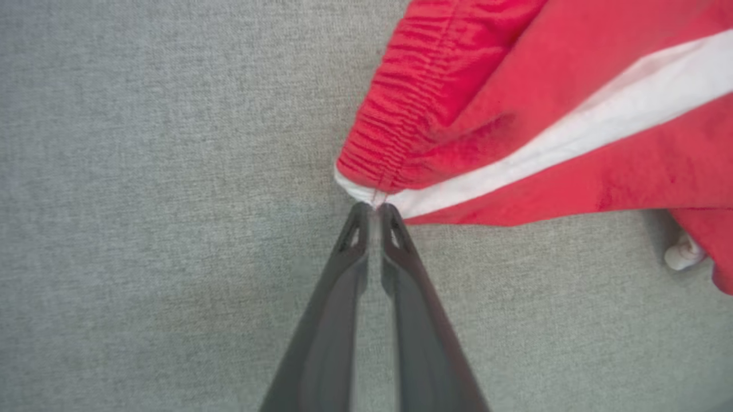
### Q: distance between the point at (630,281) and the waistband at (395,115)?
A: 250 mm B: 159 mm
B

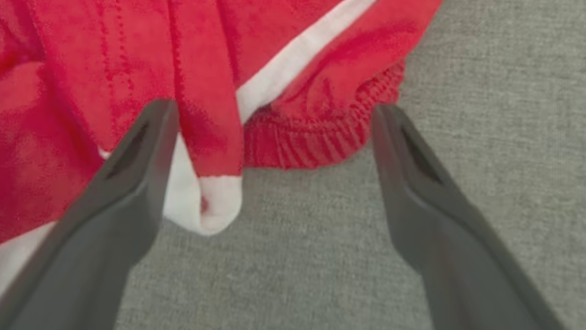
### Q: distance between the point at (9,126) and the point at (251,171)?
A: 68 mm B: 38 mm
A

